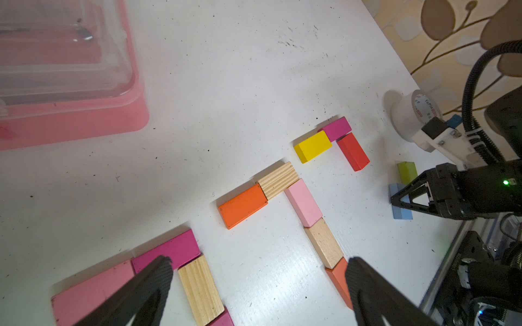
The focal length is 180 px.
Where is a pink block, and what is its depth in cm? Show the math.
Pixel: (298, 193)
Edge pixels: (293, 184), (314, 223)
Span in the image = √((314 - 293)² + (223 - 184)²) = 44 px
Real span ≈ 5.9 cm
Depth = focal length × real span / span in the image = 180 × 5.9 / 44 = 24.1 cm
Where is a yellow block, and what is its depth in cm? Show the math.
Pixel: (310, 147)
Edge pixels: (308, 138), (318, 155)
Span in the image = √((318 - 308)² + (155 - 138)²) = 20 px
Real span ≈ 3.0 cm
Depth = focal length × real span / span in the image = 180 × 3.0 / 20 = 27.0 cm
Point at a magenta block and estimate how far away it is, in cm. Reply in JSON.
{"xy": [180, 248], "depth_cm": 19.5}
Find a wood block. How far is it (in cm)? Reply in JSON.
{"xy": [205, 302], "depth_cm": 19.0}
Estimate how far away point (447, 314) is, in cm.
29.7
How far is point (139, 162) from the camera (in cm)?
21.8
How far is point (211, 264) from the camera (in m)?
0.21
